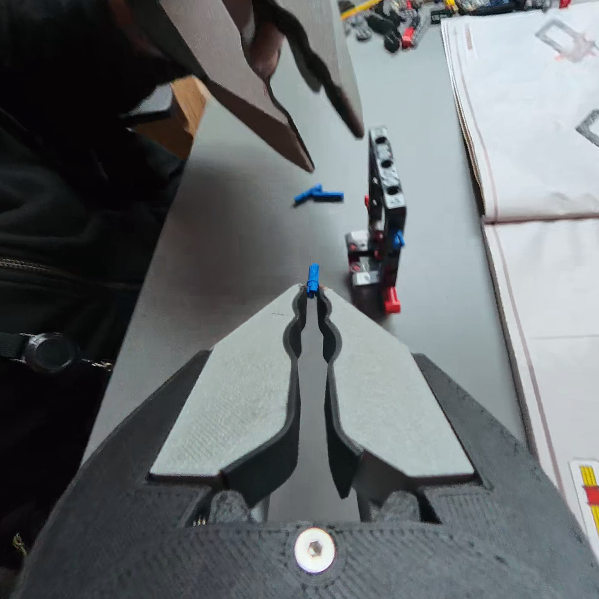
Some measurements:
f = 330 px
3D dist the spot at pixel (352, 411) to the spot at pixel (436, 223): 19.8 cm
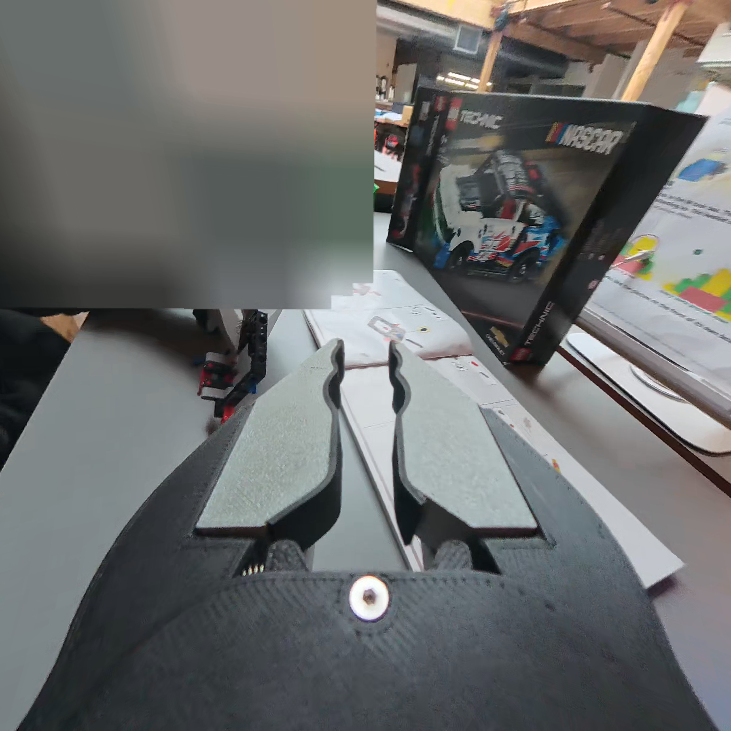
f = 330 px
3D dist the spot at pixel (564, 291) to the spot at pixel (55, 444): 48.2 cm
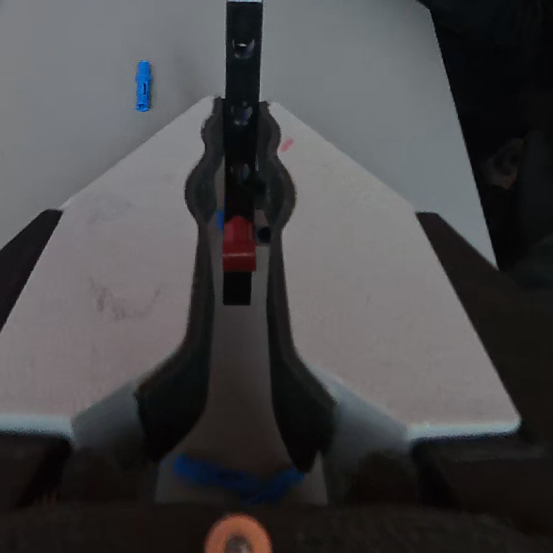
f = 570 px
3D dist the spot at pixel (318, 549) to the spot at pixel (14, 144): 16.8 cm
